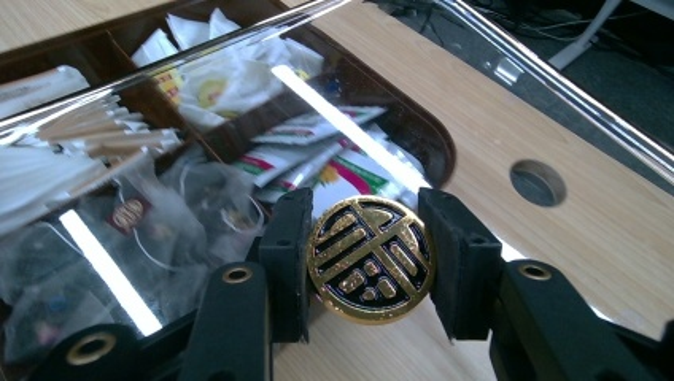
What distance is pixel 612,234 from the camera at? No need to be exact.
Answer: Roughly 11 in from the viewpoint.
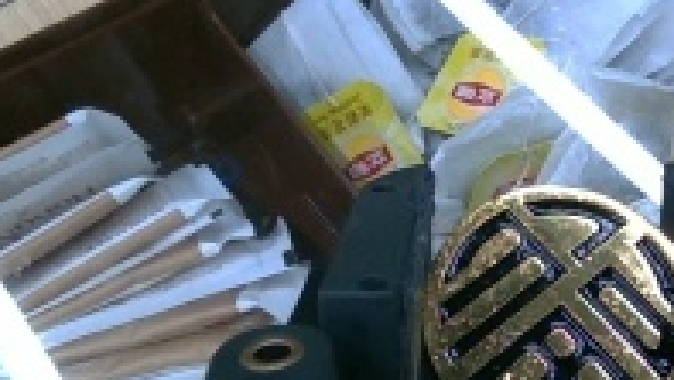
What distance is pixel 415,22 from the camera at? No need to be exact.
Answer: Roughly 8 in from the viewpoint.
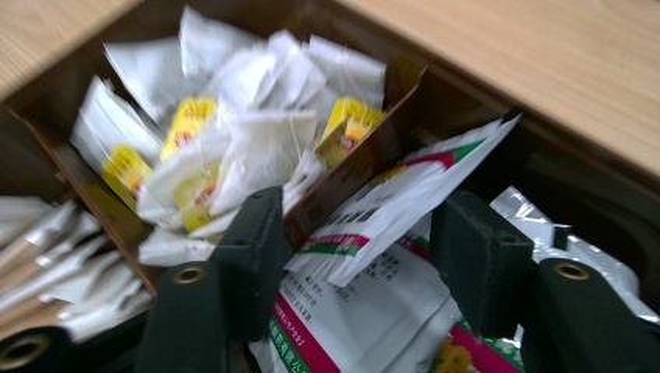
What distance is pixel 120,157 from the camera at? No need to be exact.
Answer: Roughly 6 in from the viewpoint.
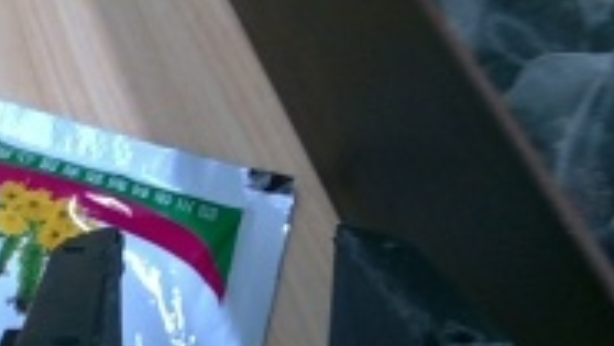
What distance is pixel 170,100 from the camera at? No need to be exact.
Answer: Roughly 7 in from the viewpoint.
